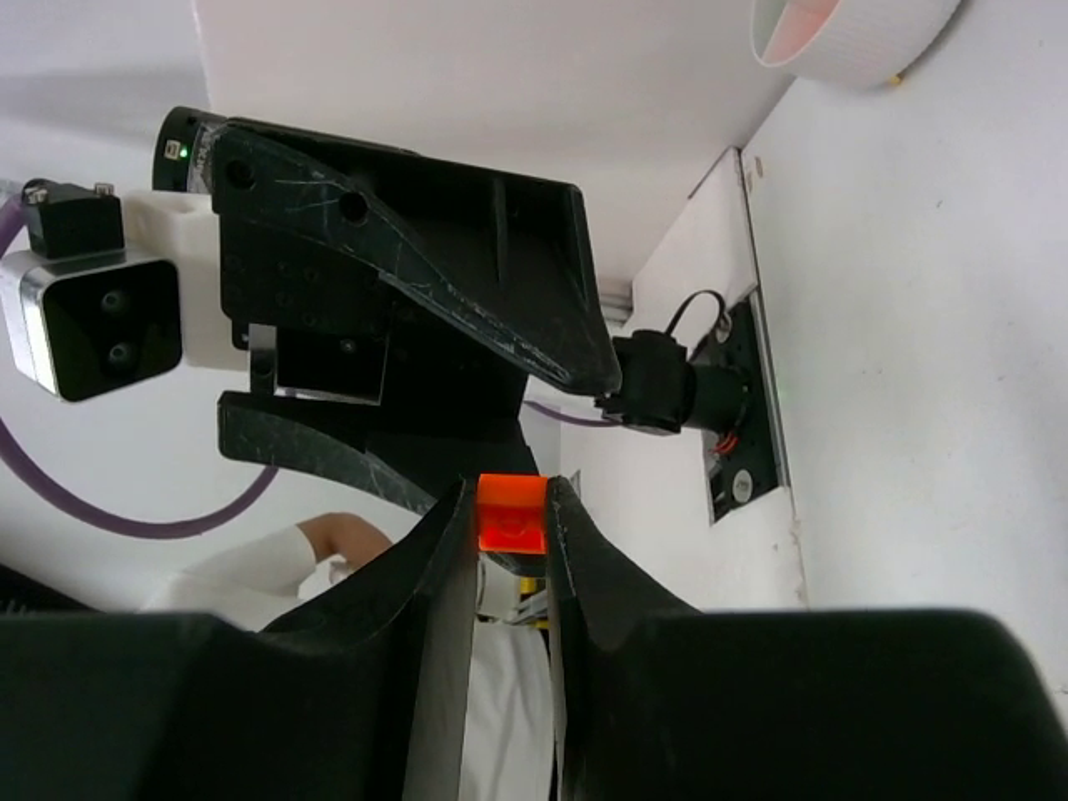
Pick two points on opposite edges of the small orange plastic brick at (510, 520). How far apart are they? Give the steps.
True size ~ 1.7 cm
Edges: (510, 551), (512, 476)
Size in pixels = sqrt((512 - 510)**2 + (551 - 476)**2) = 75 px
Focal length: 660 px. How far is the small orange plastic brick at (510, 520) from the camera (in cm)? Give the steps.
Depth = focal length * true size / size in pixels = 660 * 1.7 / 75 = 15.0 cm
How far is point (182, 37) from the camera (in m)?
0.682
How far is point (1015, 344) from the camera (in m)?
0.365
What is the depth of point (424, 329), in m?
0.214
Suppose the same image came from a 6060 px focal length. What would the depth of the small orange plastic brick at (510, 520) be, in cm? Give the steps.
Depth = focal length * true size / size in pixels = 6060 * 1.7 / 75 = 137.4 cm
